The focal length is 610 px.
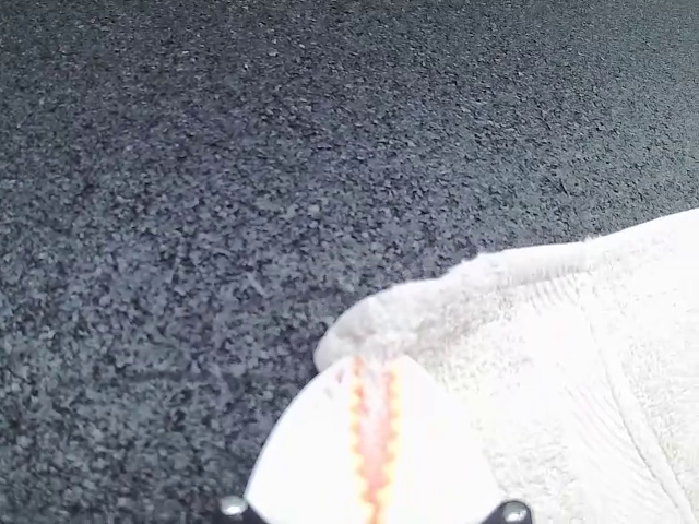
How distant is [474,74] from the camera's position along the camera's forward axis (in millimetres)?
181

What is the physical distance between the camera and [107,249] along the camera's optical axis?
0.374ft

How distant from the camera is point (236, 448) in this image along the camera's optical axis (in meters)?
0.103

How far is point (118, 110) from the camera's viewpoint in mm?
133

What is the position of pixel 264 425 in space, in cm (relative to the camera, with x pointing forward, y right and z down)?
(10.7, -2.2, 2.8)

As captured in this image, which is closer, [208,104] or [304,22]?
[208,104]

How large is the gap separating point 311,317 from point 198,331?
2.4 cm

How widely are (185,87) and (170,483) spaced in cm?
9.9

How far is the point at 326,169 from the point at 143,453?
79 mm

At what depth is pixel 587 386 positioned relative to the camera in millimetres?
123

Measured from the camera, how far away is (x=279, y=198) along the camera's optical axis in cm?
13.4

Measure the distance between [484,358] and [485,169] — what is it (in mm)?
60

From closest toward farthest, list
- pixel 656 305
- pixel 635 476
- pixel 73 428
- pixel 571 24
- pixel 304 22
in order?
pixel 73 428 → pixel 635 476 → pixel 656 305 → pixel 304 22 → pixel 571 24

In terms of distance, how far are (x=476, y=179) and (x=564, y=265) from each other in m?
0.034

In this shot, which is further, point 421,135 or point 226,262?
point 421,135

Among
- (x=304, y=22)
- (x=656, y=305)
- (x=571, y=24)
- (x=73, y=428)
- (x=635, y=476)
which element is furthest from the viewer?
(x=571, y=24)

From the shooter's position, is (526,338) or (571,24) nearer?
(526,338)

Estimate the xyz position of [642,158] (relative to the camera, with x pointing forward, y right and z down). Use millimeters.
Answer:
(188, 91, -40)

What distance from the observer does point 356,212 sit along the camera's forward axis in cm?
13.8

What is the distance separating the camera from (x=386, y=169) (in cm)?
14.8

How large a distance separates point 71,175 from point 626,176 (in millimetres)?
163

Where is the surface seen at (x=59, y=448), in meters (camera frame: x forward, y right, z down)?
(0.091, -0.059, 0.032)

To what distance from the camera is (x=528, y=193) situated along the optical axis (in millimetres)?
159
